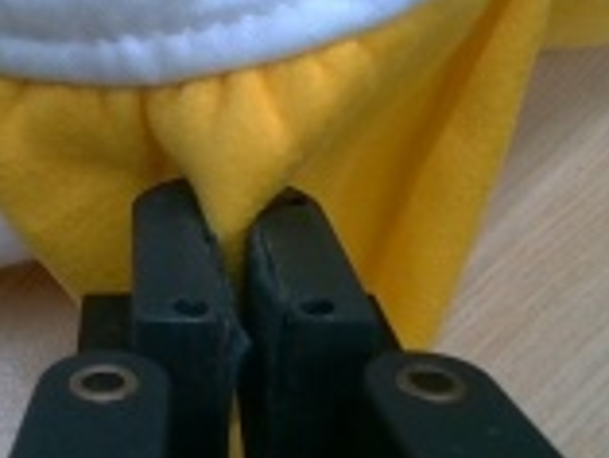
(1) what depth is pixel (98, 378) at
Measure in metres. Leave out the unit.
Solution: 0.069
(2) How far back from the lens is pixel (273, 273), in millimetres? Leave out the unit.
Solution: 85
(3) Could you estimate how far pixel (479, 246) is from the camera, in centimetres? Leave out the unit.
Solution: 17.2
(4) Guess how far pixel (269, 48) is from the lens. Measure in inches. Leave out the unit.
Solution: 3.5
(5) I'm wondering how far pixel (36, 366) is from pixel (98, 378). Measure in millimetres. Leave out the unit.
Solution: 72
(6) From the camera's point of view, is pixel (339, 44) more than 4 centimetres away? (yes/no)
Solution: yes
